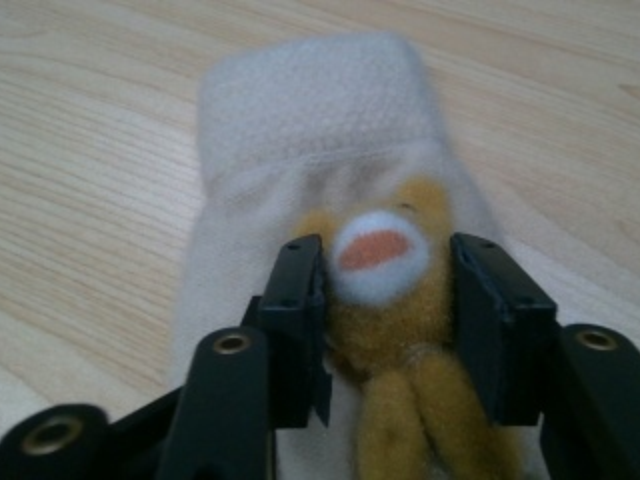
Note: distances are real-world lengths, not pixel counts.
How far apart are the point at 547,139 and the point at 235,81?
0.108 m

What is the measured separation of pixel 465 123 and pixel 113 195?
0.393 ft

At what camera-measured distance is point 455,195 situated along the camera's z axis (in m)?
0.115

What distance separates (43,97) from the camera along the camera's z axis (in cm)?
16.5

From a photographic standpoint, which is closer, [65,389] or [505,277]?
[505,277]

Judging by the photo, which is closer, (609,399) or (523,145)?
(609,399)

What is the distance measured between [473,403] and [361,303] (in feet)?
0.095

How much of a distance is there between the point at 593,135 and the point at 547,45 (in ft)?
0.143

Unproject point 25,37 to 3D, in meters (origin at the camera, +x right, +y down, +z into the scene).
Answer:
(-0.117, -0.081, 0.180)

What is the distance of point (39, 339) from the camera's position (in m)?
0.126

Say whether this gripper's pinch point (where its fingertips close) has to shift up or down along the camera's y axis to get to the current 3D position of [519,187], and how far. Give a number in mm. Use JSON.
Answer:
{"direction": "up", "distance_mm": 26}

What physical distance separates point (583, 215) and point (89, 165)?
6.36 inches

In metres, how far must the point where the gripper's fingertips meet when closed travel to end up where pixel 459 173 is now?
0.044

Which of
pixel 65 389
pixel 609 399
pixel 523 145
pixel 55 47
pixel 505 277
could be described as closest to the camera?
pixel 609 399

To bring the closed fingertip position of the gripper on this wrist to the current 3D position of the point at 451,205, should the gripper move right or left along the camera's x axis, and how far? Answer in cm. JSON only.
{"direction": "right", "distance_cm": 1.8}

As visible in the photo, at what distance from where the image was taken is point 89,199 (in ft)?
0.474

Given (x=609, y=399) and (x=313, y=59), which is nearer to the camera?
(x=609, y=399)

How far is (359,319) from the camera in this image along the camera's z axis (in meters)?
0.089

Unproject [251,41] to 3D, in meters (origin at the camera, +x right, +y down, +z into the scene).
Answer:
(-0.026, -0.077, 0.171)

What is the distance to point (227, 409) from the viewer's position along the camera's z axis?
0.056m

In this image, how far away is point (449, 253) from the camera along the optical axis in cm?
9.4

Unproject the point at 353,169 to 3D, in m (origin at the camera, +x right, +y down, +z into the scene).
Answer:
(0.010, -0.022, 0.133)

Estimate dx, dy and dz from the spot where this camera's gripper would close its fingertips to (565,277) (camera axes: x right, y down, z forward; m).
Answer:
(0.055, 0.002, 0.010)

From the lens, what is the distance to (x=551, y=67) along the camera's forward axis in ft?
0.509

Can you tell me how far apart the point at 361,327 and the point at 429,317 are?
14 millimetres

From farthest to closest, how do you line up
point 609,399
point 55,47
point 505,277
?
point 55,47 > point 505,277 > point 609,399

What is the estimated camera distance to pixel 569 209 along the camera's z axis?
5.14 inches
